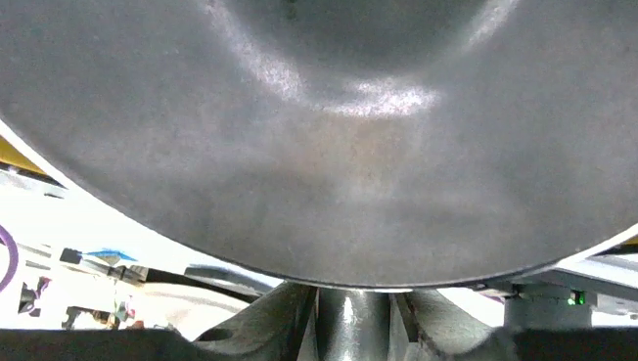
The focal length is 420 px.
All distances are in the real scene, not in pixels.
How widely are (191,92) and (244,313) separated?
0.046m

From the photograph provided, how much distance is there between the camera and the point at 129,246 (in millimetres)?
558

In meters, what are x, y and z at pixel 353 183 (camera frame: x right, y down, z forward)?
(0.008, 0.001, 0.099)

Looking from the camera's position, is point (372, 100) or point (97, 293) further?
point (97, 293)

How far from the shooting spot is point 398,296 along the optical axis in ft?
0.310

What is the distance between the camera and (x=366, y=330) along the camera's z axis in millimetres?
105

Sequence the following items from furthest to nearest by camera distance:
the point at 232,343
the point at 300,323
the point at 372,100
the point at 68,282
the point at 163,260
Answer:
1. the point at 68,282
2. the point at 163,260
3. the point at 372,100
4. the point at 300,323
5. the point at 232,343

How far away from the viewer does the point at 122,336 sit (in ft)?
0.115

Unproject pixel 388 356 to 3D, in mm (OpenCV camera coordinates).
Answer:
(18, 46, 108)

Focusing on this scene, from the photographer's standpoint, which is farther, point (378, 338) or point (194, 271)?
point (194, 271)

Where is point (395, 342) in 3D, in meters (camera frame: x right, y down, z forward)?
(0.017, 0.036, 0.091)

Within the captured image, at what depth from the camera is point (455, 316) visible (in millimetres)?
80

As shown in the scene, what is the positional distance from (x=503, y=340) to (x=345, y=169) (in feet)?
0.230

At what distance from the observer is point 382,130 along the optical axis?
0.104 meters

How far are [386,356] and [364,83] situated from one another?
2.76 inches

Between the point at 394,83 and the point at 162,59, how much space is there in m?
0.052

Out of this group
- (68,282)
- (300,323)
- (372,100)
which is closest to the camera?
(300,323)

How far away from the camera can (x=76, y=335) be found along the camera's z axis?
0.116 feet

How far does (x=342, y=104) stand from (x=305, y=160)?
1.8 centimetres

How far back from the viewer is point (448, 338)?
0.064m

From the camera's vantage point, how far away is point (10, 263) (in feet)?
1.293

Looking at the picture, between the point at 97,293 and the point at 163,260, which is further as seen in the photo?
the point at 97,293
